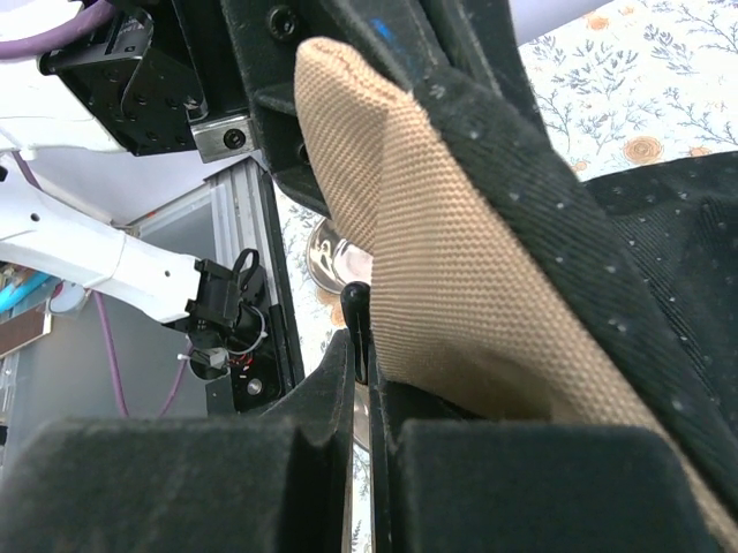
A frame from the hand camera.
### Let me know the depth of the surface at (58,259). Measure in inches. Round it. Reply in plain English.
Its depth is about 15 inches.

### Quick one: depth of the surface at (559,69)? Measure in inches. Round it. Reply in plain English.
24 inches, roughly.

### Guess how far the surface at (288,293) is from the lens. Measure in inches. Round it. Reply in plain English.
The surface at (288,293) sits about 24 inches away.

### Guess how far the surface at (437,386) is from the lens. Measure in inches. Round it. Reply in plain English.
3 inches.

